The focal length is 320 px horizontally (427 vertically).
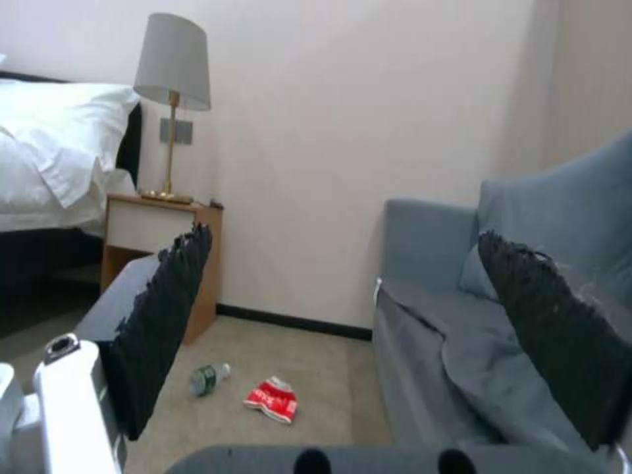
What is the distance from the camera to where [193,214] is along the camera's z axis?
4.340 feet

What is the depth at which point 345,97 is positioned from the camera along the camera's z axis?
5.478 ft

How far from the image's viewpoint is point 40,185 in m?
1.065

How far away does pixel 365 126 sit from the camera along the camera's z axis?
1671mm

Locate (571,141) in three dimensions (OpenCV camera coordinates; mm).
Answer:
(1114, -318, 1391)

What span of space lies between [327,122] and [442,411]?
53.80 inches

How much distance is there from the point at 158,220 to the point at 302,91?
2.821 feet

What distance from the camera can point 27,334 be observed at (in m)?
1.238

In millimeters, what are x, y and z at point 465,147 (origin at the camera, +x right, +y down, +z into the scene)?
(766, -351, 1641)

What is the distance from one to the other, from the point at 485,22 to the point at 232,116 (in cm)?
134.8

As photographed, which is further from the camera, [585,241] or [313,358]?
[313,358]

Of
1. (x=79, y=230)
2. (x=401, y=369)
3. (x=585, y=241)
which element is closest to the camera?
(x=401, y=369)

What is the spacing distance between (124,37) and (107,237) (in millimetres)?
896

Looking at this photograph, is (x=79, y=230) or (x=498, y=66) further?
(x=498, y=66)

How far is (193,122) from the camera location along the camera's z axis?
1.720m

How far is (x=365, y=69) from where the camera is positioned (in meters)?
1.655

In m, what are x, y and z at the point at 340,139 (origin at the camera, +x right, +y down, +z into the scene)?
(0.121, -0.387, 1.684)

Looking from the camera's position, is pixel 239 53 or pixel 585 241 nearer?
pixel 585 241

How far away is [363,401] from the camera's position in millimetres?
1167

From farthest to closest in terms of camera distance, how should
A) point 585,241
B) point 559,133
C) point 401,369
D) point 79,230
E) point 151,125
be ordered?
point 151,125 > point 559,133 > point 79,230 > point 585,241 > point 401,369

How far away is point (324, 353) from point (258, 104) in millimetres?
1022

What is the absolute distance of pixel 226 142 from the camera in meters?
1.715

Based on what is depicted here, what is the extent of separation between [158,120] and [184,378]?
1099 millimetres
